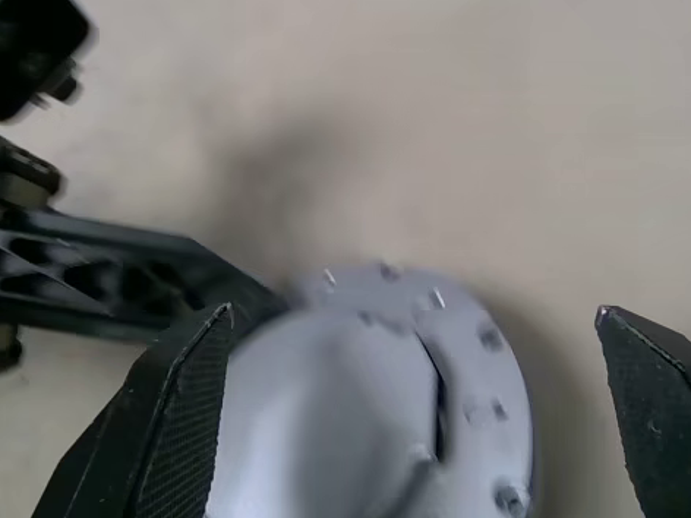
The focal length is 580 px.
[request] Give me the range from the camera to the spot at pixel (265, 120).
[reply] 21.8 centimeters
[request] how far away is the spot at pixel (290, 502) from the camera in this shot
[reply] 10.8 centimeters
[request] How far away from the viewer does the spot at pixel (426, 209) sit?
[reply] 16.2 centimeters
